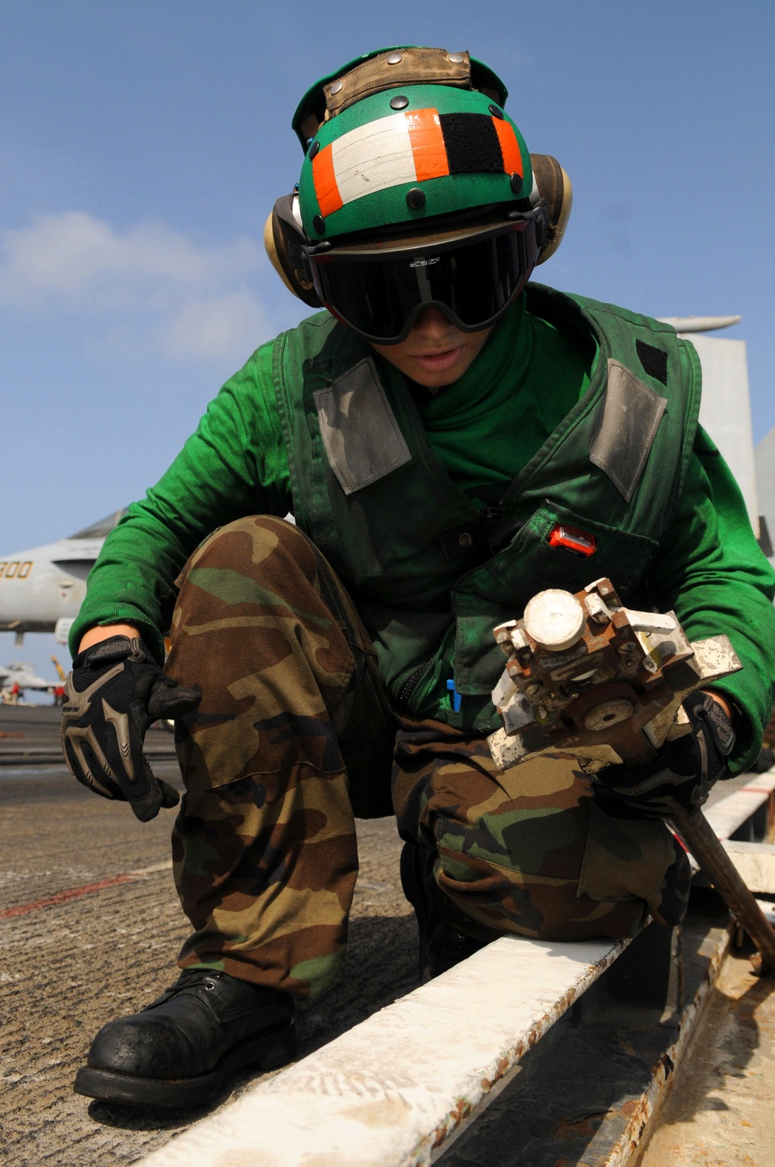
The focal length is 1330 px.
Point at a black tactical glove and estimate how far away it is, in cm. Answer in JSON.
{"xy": [118, 722], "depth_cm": 117.1}
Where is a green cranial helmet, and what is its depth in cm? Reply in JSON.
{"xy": [408, 145], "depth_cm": 128.3}
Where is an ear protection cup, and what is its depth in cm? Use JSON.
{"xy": [288, 249], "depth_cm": 142.9}
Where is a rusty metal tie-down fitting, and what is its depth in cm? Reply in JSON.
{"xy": [597, 679], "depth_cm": 101.0}
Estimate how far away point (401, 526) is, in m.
1.410
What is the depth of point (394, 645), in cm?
145.1
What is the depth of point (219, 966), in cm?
120.4
